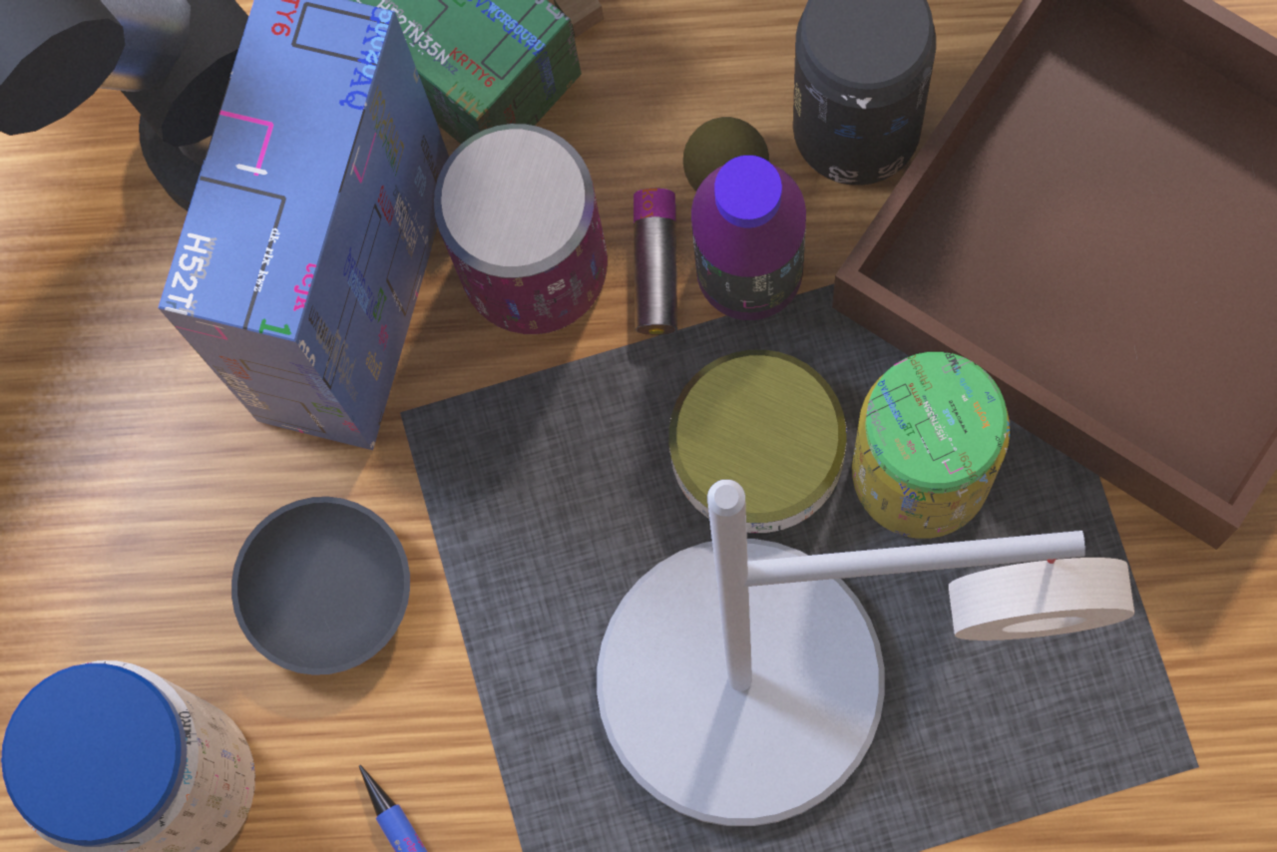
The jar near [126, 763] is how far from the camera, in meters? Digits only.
1.1

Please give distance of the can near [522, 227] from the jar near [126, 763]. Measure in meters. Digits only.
0.3

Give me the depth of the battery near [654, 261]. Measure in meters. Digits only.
1.2

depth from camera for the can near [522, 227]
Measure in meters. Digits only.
1.2

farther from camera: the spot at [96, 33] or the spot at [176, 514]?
spot at [176, 514]

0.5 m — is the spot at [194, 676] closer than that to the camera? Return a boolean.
false

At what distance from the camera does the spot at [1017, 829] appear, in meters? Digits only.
1.2

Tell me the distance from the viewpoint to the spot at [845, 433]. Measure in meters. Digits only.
1.2

